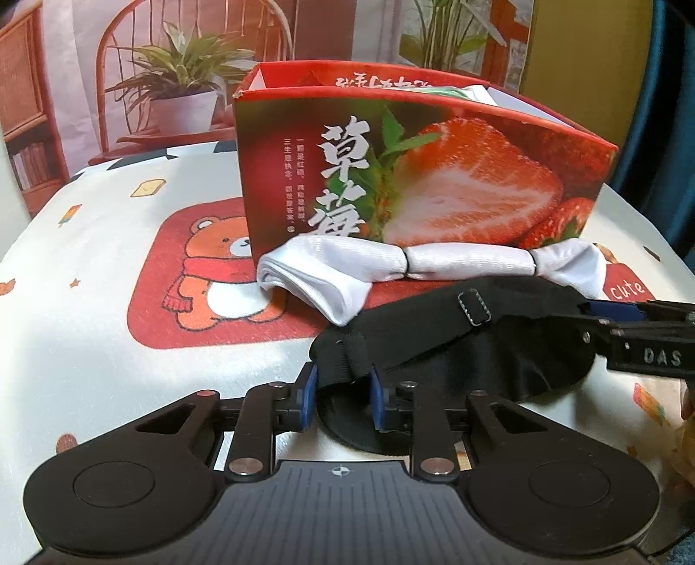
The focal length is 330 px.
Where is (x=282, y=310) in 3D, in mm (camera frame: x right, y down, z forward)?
(-39, 12, 210)

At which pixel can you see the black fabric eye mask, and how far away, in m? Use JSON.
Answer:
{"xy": [456, 343], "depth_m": 0.175}

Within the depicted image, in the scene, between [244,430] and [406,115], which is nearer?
[244,430]

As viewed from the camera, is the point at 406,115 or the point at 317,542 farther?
the point at 406,115

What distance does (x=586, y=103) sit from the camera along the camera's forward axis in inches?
19.21

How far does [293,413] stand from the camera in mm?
95

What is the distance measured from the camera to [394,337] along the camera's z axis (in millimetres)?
167

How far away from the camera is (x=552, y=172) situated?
0.200 metres

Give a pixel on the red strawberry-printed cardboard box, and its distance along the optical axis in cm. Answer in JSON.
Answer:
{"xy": [417, 174], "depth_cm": 19.0}

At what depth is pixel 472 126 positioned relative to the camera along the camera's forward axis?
170 mm

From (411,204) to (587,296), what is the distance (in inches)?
6.94

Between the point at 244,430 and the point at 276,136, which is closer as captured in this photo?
the point at 244,430

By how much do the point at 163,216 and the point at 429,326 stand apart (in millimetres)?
274

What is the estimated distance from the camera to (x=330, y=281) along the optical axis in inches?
7.14

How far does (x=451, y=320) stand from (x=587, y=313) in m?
0.117

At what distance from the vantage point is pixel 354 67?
1.034 ft

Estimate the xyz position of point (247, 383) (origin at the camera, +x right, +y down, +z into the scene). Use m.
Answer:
(-0.053, 0.051, 0.171)

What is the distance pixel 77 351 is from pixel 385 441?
0.691ft

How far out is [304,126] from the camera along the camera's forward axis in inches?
6.25
